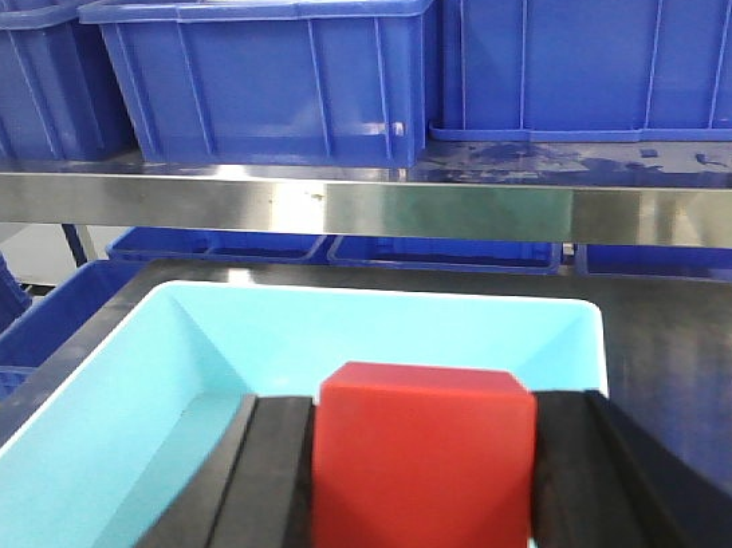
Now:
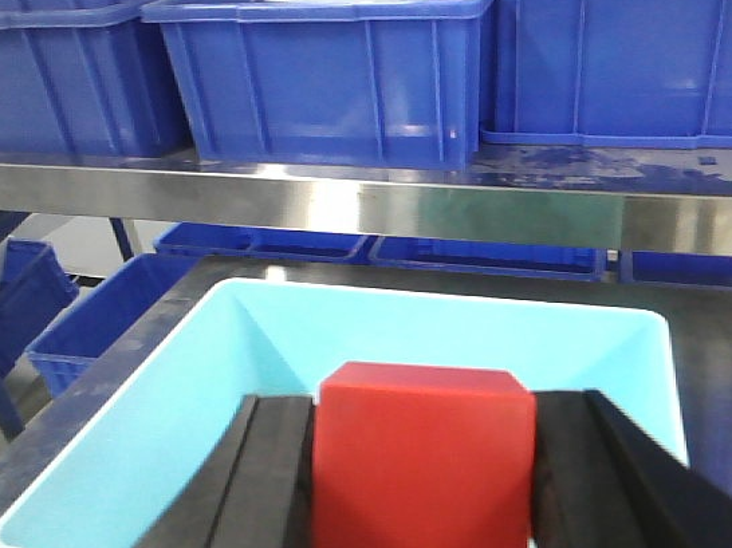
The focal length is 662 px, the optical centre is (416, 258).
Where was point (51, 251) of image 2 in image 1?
[1, 260]
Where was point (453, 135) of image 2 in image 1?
[400, 133]
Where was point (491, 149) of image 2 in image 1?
[439, 146]
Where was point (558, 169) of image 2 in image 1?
[504, 164]
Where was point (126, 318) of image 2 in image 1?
[79, 326]
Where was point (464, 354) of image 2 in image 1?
[409, 350]
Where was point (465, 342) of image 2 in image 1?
[409, 338]
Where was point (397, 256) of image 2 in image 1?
[356, 255]
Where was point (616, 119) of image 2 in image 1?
[561, 115]
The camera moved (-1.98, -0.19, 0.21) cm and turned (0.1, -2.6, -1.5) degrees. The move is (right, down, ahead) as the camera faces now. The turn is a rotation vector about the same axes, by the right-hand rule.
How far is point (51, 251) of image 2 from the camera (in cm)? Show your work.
In image 1: (1, 260)
Lens distortion: small
With the camera's turn undone = (1, 260) rotated by (-0.1, 2.6, 1.5) degrees = (42, 251)
Parallax in x = 42 − 51 = -9 px, too small to triangulate
Depth ≈ 156.8 cm
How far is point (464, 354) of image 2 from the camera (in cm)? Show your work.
In image 1: (409, 350)
Lens distortion: small
With the camera's turn undone = (409, 350) rotated by (-0.1, 2.6, 1.5) degrees = (437, 351)
Parallax in x = 437 − 464 = -27 px
Pixels from centre = 437 − 416 = 21 px
Depth = (focal length × move right − pixels from centre × move ahead) / parallax = (662 × (-1.98) − 21 × 0.21) / (-27) = (-1310.76 − 4.41) / (-27) = -1315.17 / (-27) = 48.7 cm
